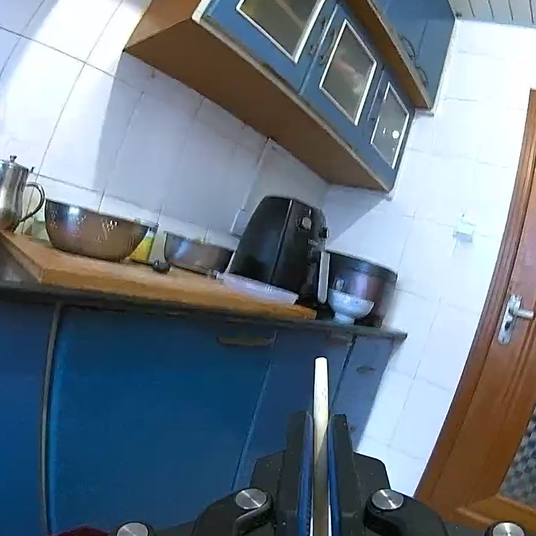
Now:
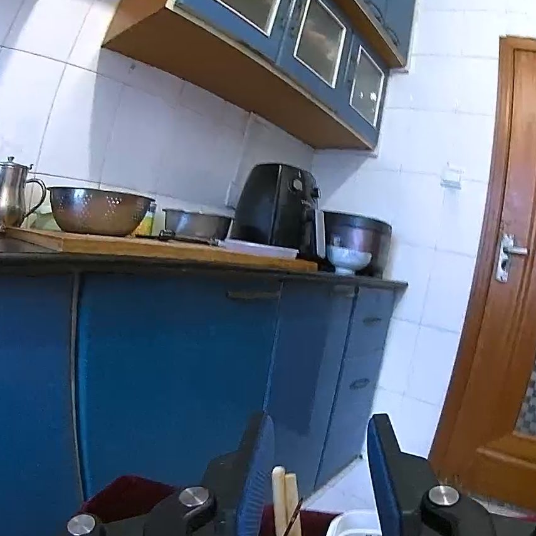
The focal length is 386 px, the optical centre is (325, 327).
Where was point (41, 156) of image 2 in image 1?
[47, 157]
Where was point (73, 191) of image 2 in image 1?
[68, 208]
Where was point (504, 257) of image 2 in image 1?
[508, 318]
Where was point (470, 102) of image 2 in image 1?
[493, 154]
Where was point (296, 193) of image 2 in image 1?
[304, 231]
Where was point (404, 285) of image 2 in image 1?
[402, 336]
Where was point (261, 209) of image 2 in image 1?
[266, 243]
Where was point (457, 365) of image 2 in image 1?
[447, 422]
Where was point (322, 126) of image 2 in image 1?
[340, 162]
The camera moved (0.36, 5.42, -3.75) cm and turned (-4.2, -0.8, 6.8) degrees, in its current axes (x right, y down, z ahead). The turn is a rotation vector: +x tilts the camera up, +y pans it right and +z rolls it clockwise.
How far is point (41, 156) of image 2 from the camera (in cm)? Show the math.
In image 1: (47, 157)
Lens distortion: too large to triangulate
Estimated depth ≈ 67.7 cm
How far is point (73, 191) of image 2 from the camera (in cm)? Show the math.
In image 1: (68, 208)
Lens distortion: too large to triangulate
Estimated depth ≈ 52.8 cm
